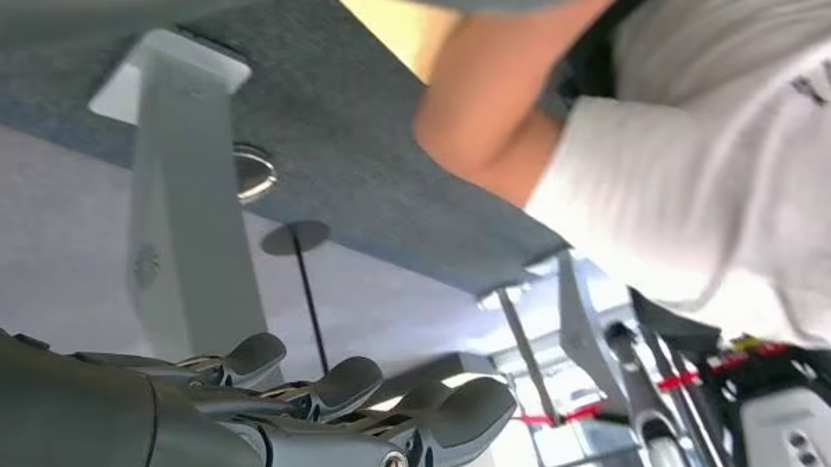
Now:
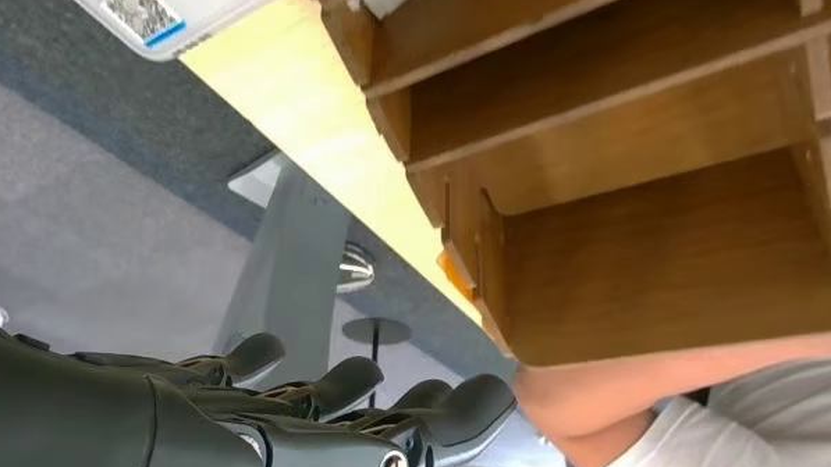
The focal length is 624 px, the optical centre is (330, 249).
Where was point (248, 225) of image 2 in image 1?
[127, 153]
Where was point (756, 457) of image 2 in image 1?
[680, 123]
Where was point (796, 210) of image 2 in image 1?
out of view
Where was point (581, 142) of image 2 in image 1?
out of view
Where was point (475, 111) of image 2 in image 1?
out of view
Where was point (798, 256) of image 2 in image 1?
out of view
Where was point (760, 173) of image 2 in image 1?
out of view
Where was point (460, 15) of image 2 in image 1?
out of view
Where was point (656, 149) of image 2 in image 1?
out of view
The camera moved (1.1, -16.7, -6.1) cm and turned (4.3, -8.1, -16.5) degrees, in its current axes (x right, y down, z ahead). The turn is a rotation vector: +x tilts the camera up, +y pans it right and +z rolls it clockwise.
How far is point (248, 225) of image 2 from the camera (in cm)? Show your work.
Same point in image 1: (127, 153)
Lens distortion: small
With the camera's turn undone = (127, 153) rotated by (-4.3, 8.1, 16.5) degrees = (249, 163)
Parallax in y = 163 − 225 = -62 px
Pixels from centre = 163 − 249 = -86 px
Depth = (focal length × move down − pixels from centre × move ahead) ÷ parallax = (624 × (-16.7) − (-86) × (-6.1)) ÷ (-62) = (-10420.8 − 524.6) ÷ (-62) = -10945.4 ÷ (-62) = 176.5 cm
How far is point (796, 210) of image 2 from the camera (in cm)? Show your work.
Same point in image 1: out of view, so can't triangulate
Estimated depth ≈ 18.0 cm
